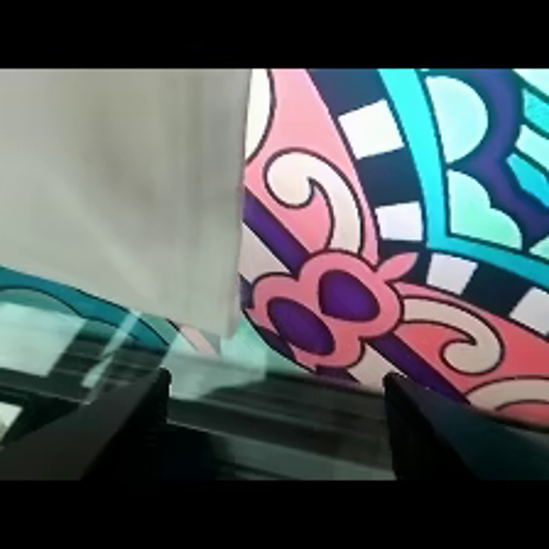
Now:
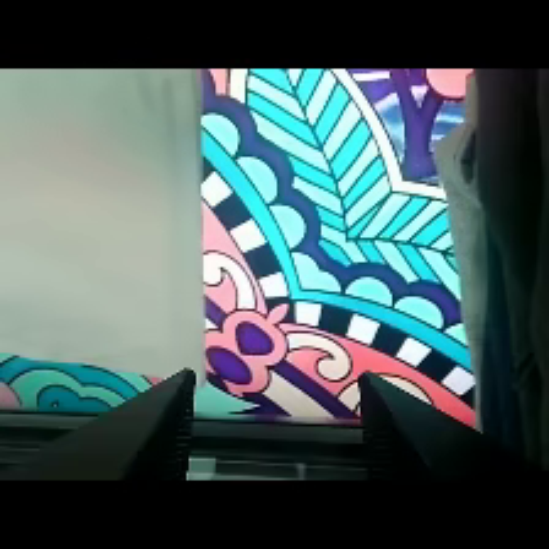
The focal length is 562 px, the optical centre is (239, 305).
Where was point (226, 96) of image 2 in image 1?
out of view
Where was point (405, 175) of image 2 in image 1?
out of view
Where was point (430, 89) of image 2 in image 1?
out of view
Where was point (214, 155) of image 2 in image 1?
out of view
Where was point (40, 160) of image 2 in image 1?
out of view
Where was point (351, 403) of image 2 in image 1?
[488, 404]
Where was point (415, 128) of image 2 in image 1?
out of view
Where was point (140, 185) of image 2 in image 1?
out of view
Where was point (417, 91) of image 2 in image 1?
out of view
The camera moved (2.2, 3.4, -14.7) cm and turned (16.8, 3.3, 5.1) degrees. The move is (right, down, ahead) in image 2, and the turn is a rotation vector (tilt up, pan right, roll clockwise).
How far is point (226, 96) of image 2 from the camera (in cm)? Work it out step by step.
Same point in image 1: out of view, so can't triangulate
Estimated depth ≈ 28.5 cm
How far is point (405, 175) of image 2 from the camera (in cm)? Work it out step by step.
Same point in image 1: out of view, so can't triangulate
Estimated depth ≈ 28.7 cm
